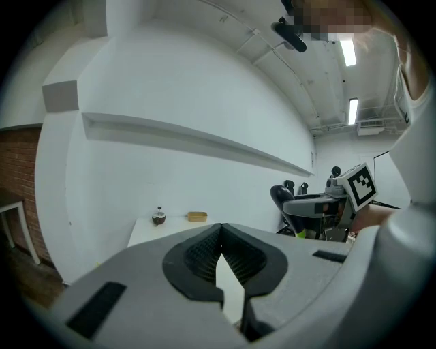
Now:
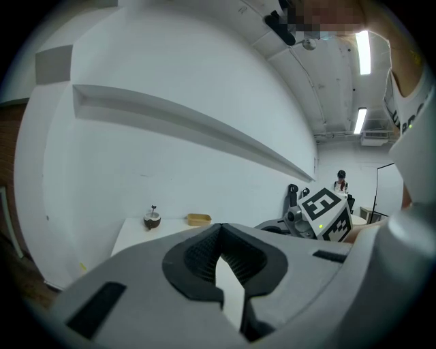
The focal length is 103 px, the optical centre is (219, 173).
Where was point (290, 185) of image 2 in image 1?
[286, 181]
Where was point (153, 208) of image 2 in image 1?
[159, 208]
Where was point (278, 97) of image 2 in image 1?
[266, 100]
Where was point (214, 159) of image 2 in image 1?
[207, 164]
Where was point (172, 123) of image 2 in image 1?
[169, 138]
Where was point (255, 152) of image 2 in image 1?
[246, 154]
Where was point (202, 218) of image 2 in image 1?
[200, 215]
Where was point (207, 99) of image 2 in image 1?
[196, 115]
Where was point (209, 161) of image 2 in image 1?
[203, 167]
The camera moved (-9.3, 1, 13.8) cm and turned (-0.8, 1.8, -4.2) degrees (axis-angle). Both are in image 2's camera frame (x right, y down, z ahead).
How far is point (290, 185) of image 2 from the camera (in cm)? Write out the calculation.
In image 1: (286, 181)
Lens distortion: too large to triangulate
Estimated depth ≈ 171.9 cm
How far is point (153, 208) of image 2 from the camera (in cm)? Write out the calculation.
In image 1: (159, 208)
Lens distortion: too large to triangulate
Estimated depth ≈ 56.6 cm
